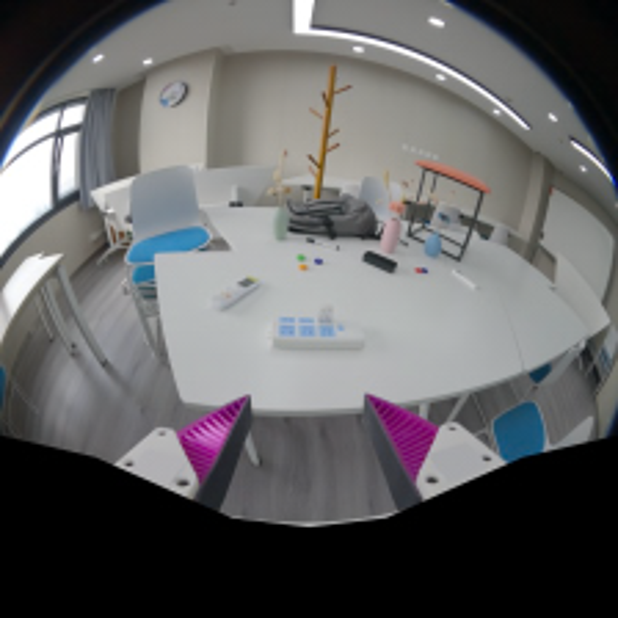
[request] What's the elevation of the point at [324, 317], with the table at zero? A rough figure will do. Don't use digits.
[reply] five centimetres
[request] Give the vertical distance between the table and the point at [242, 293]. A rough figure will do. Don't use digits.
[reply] two centimetres
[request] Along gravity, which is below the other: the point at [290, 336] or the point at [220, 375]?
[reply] the point at [220, 375]
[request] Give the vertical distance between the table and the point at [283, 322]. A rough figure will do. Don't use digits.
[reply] three centimetres
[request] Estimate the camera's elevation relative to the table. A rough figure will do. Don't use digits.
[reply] forty-two centimetres
